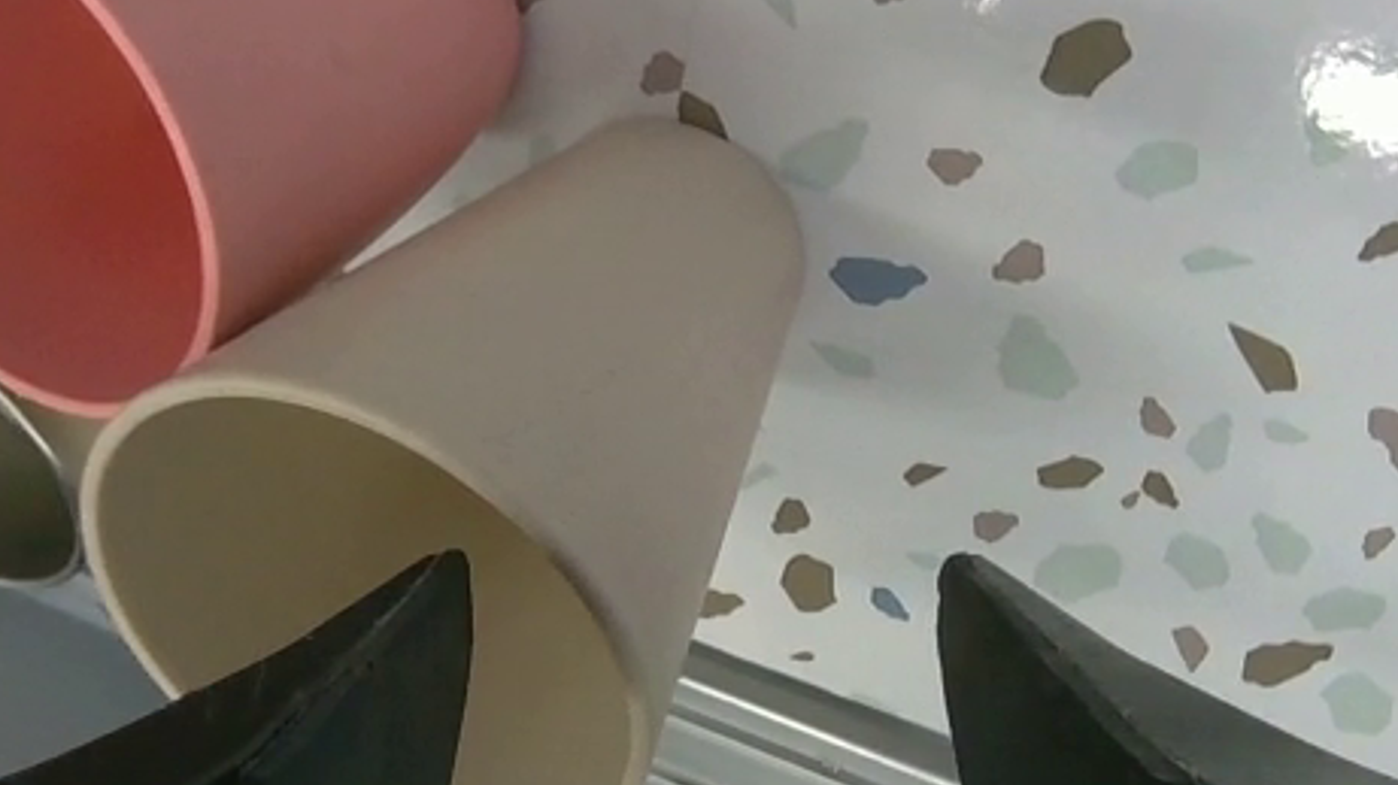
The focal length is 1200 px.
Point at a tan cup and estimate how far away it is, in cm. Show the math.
Position in the image: (529, 389)
Edge pixels: (196, 368), (716, 542)
Apparent size = sqrt((716 - 196)^2 + (542 - 368)^2) = 548 px
Physical size ≈ 7.2 cm
Depth = focal length * physical size / apparent size = 1200 * 7.2 / 548 = 15.8 cm
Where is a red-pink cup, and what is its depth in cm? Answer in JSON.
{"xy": [113, 98], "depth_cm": 20.4}
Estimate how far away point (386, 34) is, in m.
0.18
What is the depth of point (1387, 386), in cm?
22.7
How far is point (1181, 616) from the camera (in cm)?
27.3
